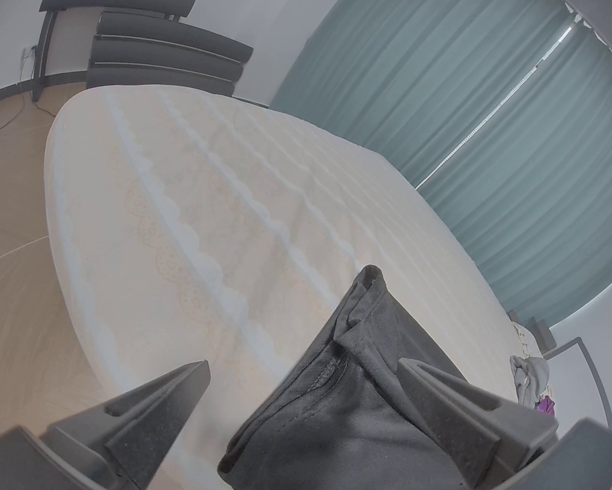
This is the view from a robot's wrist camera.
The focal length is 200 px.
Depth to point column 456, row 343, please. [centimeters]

Roughly 26.8 centimeters.

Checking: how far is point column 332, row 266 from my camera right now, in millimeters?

Roughly 201 millimeters.

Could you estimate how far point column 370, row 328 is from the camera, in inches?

Roughly 6.6 inches.

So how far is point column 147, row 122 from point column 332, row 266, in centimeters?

Roughly 26.4 centimeters.

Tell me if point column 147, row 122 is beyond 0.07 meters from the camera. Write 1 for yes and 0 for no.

1

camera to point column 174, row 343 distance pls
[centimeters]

Roughly 8.7 centimeters.

